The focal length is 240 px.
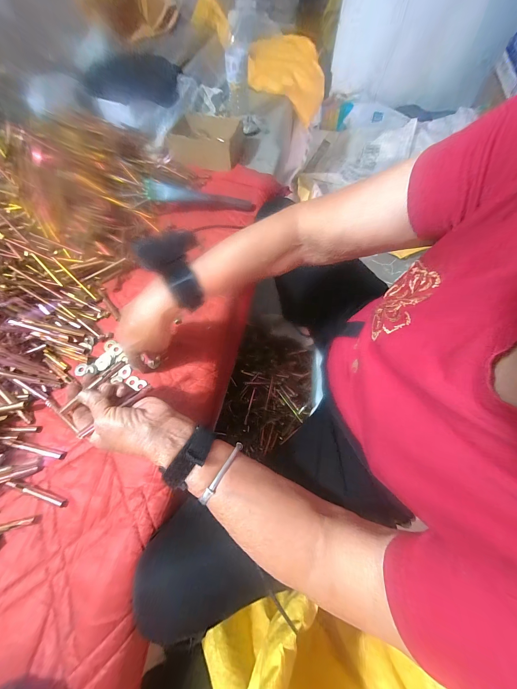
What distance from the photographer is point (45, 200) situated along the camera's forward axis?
0.499 meters

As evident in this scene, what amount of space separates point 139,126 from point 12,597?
41.44 inches

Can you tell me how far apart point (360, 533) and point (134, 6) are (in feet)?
5.261

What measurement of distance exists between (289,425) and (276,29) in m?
2.629

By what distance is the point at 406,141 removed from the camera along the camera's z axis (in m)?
1.232

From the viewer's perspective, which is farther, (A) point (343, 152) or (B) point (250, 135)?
(A) point (343, 152)

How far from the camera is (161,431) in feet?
0.846

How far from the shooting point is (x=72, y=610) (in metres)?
0.276

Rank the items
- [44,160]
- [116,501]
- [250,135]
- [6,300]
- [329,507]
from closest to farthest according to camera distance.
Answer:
1. [329,507]
2. [116,501]
3. [6,300]
4. [44,160]
5. [250,135]

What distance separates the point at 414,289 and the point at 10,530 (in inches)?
22.65

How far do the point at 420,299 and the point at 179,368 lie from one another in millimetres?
340

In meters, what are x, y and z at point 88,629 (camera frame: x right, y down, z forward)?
(-0.183, 0.304, 0.265)

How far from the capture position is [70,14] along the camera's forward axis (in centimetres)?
78.6

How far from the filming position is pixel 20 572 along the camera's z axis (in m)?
0.293

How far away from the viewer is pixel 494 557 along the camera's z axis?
15.0cm

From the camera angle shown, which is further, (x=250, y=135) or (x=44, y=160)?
(x=250, y=135)

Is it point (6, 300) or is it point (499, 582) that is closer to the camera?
point (499, 582)

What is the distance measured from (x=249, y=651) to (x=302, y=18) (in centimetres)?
294.2

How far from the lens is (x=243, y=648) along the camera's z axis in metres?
0.356

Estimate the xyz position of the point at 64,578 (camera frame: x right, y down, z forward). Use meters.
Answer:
(-0.231, 0.276, 0.290)

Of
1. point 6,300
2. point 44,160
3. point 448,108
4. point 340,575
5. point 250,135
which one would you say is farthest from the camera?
point 448,108

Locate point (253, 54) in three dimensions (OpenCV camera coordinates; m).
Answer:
(-0.021, -1.079, 0.851)

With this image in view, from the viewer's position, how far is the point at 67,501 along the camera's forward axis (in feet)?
1.051
